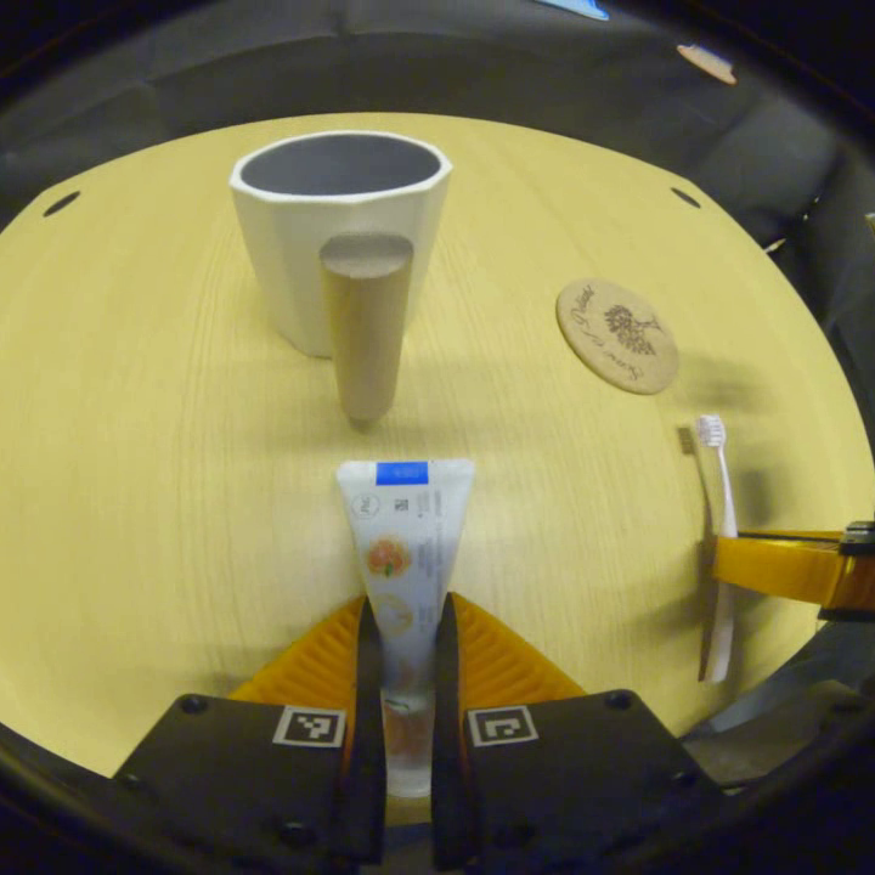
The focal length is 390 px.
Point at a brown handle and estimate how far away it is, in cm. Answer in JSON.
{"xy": [367, 259], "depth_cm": 8.1}
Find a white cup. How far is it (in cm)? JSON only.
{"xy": [329, 184], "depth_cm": 13.9}
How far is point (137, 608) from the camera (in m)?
0.131
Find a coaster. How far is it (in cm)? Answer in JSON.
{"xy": [610, 326], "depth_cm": 20.7}
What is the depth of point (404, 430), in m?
0.174
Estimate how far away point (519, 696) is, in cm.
7.7
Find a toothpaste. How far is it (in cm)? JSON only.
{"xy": [405, 496], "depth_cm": 15.3}
